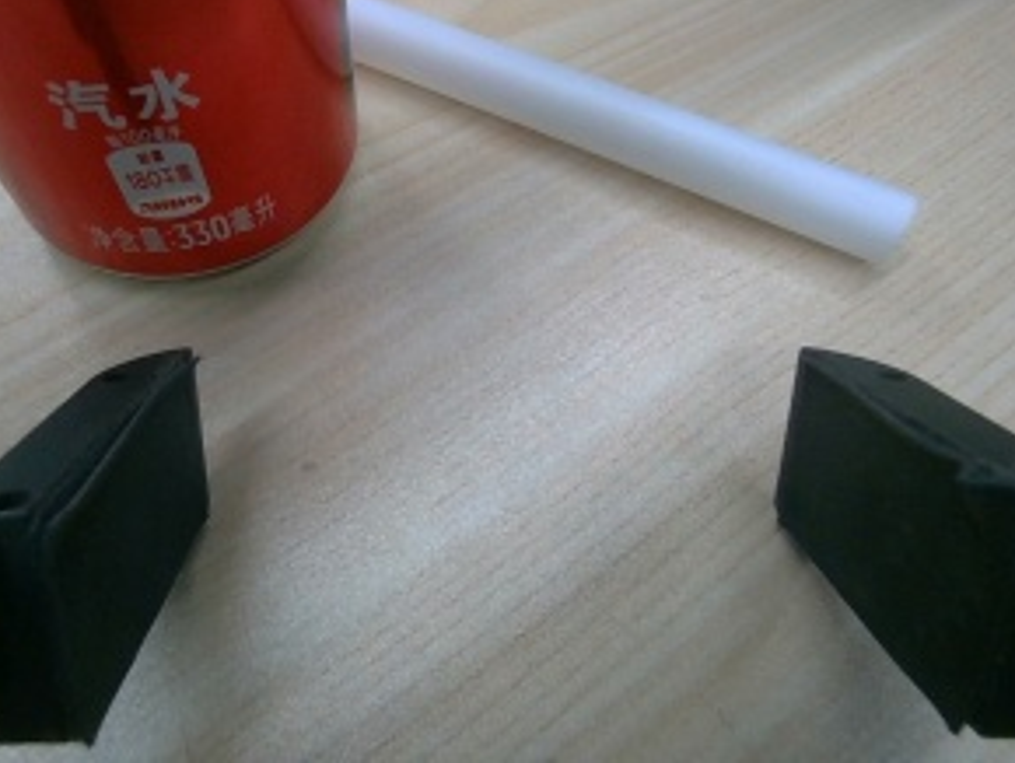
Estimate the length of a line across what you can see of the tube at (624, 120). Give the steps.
True size ≈ 1.2 cm
Opposite edges: (610, 160), (636, 91)
Apparent size = √((636 - 610)² + (160 - 91)²) = 74 px
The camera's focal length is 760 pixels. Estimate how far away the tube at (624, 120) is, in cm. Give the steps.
Distance from the camera = focal length × true size / apparent size = 760 × 1.2 / 74 = 12.3 cm
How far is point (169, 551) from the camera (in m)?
0.08
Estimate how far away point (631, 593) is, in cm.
9.9
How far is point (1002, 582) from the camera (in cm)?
6.1
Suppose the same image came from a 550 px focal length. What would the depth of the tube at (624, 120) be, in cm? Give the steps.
Distance from the camera = focal length × true size / apparent size = 550 × 1.2 / 74 = 8.9 cm
